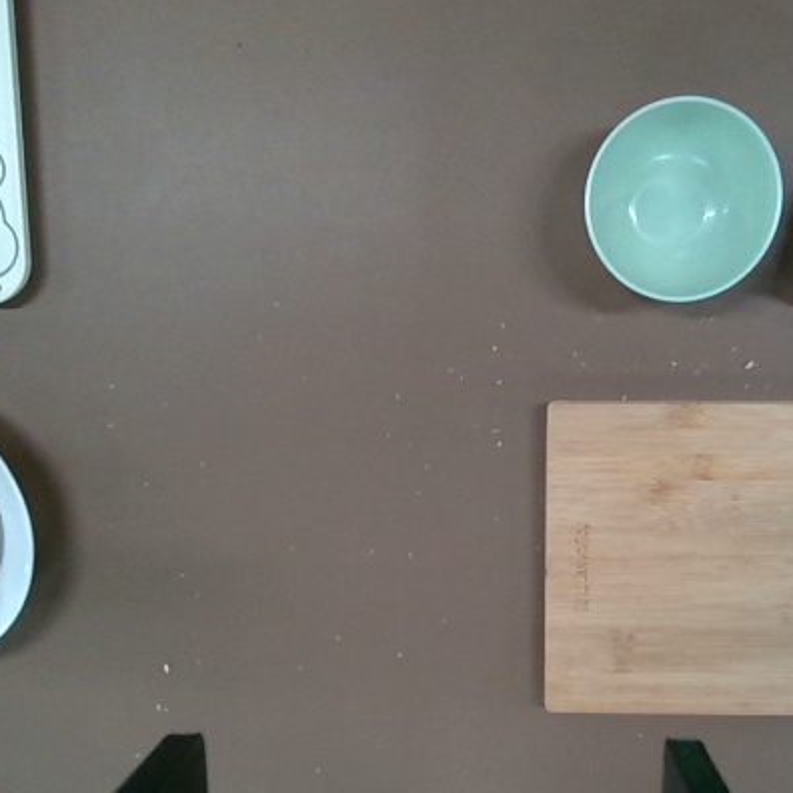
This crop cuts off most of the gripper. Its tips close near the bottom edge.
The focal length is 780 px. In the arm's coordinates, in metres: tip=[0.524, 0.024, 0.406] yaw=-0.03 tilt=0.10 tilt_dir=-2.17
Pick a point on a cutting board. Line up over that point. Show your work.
Cutting board: at (727, 555)
Going straight down, the gripper lands at: (503, 446)
Offset right in the picture ≈ 0.162 m
Offset up in the picture ≈ -0.078 m
Picture right, in the arm's axes = (cos(yaw), sin(yaw)) = (cos(-0.03), sin(-0.03)) = (1.000, -0.030)
Picture up, in the arm's axes = (-sin(yaw), cos(yaw)) = (0.030, 1.000)
Move = offset right · picture right + offset up · picture up = 0.162 · (1.000, -0.030) + (-0.078) · (0.030, 1.000) = (0.160, -0.083) m
Goal = tip + move = (0.524, 0.024) + (0.160, -0.083) = (0.684, -0.059) m
Distance to move = √(0.160² + (-0.083)²) = 0.180 m
Already lined up (within 0.02 m)? 0.180 ≥ 0.02, so no
